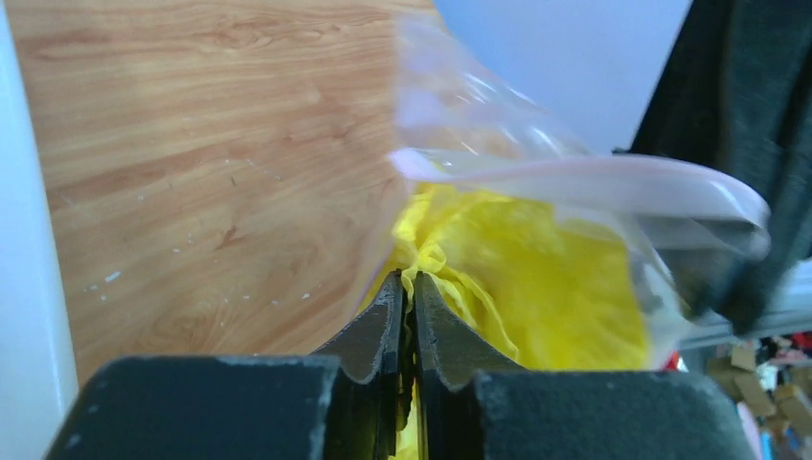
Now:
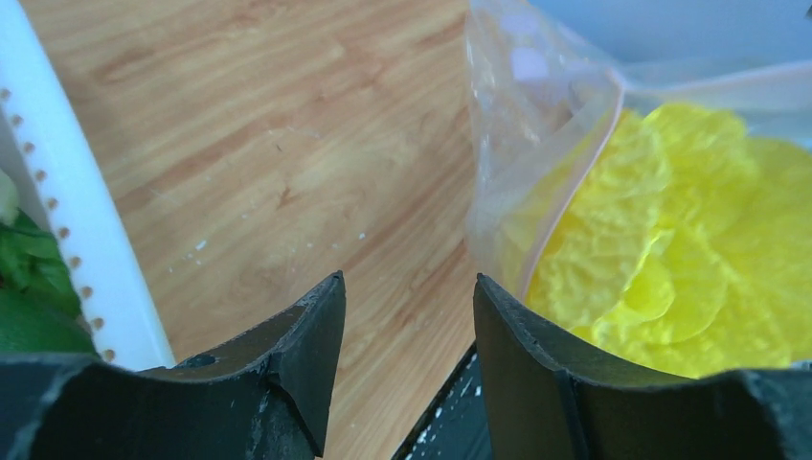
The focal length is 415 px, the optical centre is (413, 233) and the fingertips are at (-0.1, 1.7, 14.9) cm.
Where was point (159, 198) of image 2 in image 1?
[71, 209]
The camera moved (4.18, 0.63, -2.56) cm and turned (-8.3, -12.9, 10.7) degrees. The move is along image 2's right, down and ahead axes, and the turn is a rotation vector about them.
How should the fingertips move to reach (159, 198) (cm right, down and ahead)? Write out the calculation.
Match in image 1: (71, 209)
Lens distortion: small
Corrected for the turn = (71, 209) rotated by (8.3, 12.9, -10.7) degrees = (199, 204)
Disparity in x = 199 - 159 = 40 px
Pixels from centre = 199 - 413 = -214 px
Depth = (focal length × move right - pixels from centre × move ahead) / disparity = (415 × 4.18 - (-214) × (-2.56)) / 40 = (1734.7 - 547.84) / 40 = 1186.86 / 40 = 29.7 cm
Right of the camera ≈ -18.4 cm
Down from the camera ≈ -2.5 cm
From the fingertips = (right, down, depth) - fingertips = (-18.4, -2.5, 29.7) - (-0.1, 1.7, 14.9) = (-18.3, -4.2, 14.8) cm
Would the fingertips close on that exact spot? no
